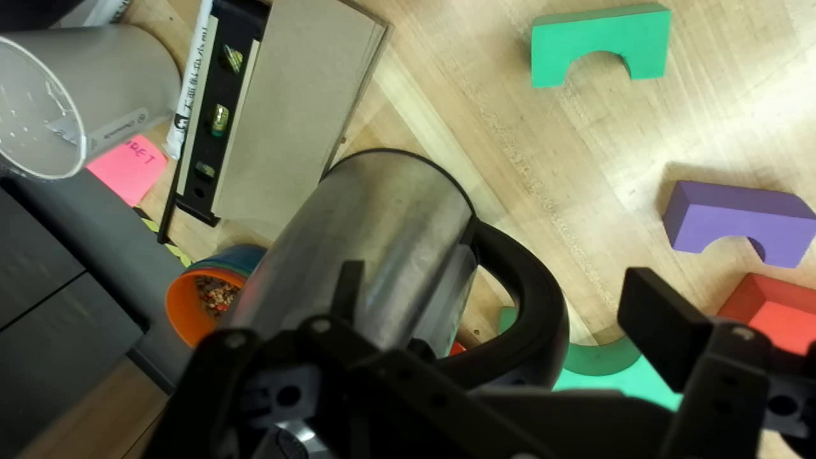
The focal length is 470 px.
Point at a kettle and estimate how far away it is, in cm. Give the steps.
Location: (386, 236)
Opposite edges: (282, 232), (564, 301)
Size in the image = sqrt((564 - 282)^2 + (301 - 232)^2) = 290 px
Actual size ≈ 18.8 cm
Depth = focal length * actual size / size in the image = 470 * 18.8 / 290 = 30.5 cm
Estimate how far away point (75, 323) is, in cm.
218.7
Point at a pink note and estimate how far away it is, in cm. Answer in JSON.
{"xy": [129, 167], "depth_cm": 47.3}
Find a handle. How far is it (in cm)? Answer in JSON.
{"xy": [519, 359], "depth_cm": 23.3}
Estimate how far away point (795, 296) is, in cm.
33.9
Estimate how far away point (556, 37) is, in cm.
27.9
